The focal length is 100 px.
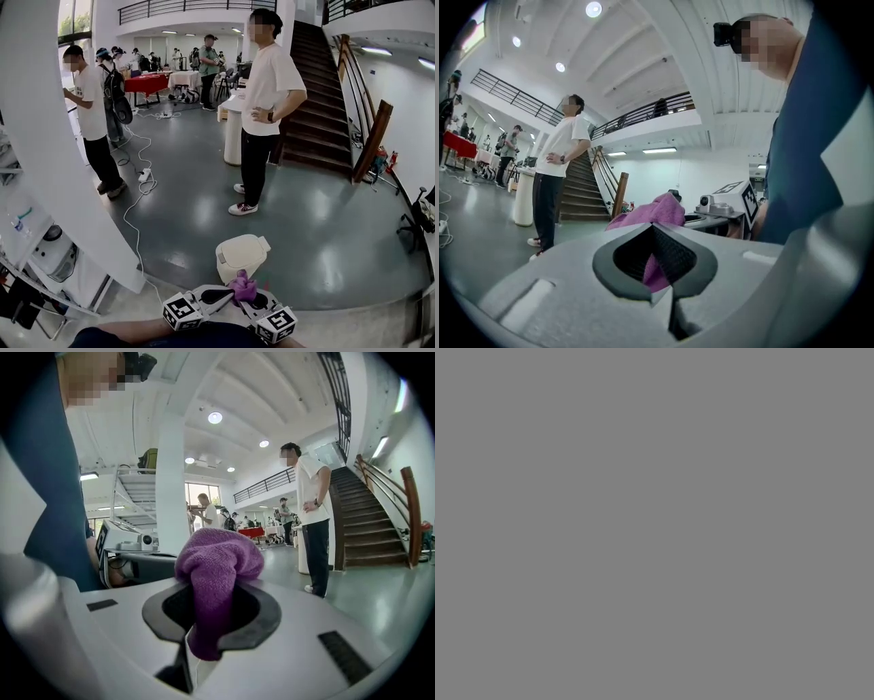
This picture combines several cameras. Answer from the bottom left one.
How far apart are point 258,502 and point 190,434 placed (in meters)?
5.513

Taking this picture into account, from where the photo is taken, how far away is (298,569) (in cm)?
142.4

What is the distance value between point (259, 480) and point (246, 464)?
1681 mm

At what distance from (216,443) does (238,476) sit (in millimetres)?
3362

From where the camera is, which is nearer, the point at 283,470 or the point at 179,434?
the point at 179,434

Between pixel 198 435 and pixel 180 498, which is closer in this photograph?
pixel 180 498

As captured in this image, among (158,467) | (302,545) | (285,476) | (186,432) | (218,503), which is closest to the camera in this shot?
(158,467)

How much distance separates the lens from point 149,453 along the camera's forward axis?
870 millimetres

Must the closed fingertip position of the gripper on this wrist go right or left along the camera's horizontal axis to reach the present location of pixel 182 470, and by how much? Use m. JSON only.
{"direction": "left", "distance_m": 0.303}

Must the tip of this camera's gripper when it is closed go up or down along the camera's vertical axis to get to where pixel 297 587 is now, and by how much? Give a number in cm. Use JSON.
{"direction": "down", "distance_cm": 76.5}

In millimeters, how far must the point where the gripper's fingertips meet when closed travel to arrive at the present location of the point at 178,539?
769

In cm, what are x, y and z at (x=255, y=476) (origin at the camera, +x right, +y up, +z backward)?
(258.8, 317.7, -631.5)

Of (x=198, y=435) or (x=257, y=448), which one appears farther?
(x=257, y=448)

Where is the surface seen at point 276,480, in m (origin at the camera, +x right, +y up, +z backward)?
(3.424, 2.485, -5.177)

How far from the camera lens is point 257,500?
6397 mm

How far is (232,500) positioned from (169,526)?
7.620 m

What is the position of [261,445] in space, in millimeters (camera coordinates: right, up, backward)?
(2304, 4053, -4302)

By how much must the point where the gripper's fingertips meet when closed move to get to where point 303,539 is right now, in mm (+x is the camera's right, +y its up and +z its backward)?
(1302, -184, -1154)

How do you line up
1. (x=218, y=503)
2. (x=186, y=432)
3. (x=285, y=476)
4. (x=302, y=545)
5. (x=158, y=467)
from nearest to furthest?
(x=158, y=467), (x=302, y=545), (x=186, y=432), (x=285, y=476), (x=218, y=503)

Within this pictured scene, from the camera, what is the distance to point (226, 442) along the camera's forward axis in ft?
15.385

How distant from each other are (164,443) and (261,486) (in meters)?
6.444

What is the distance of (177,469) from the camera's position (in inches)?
32.70

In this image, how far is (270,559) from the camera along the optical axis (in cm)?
226.3

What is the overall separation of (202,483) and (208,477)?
27.55 inches

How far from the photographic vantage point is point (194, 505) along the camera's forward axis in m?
6.915

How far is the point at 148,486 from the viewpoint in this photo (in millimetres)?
1132

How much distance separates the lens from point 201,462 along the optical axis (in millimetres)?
5633
